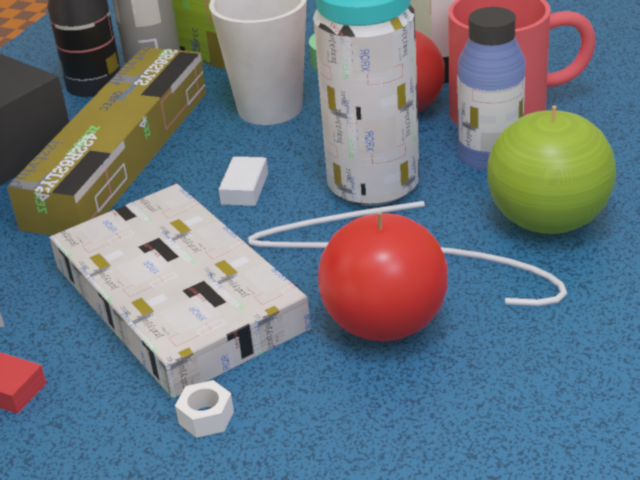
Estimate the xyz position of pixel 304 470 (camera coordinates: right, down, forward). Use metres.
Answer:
(-0.008, 0.115, 0.581)

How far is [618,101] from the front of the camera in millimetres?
849

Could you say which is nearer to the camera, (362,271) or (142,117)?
(362,271)

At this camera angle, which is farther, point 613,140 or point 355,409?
point 613,140

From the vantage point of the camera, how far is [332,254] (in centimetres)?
63.1

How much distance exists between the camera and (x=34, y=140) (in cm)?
82.8

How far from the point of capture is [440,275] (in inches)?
24.73

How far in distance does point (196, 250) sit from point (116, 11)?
28.5cm

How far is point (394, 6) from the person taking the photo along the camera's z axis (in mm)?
684

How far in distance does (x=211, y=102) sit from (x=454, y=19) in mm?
206

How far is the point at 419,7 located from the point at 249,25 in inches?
6.02

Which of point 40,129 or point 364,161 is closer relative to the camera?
point 364,161

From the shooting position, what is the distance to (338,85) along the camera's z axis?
2.334 ft

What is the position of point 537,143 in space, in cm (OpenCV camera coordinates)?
(12.8, -5.7, 68.5)

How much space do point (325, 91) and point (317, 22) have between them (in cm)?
4.5

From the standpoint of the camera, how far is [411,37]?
0.705 metres

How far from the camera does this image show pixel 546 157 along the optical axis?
68.0 centimetres
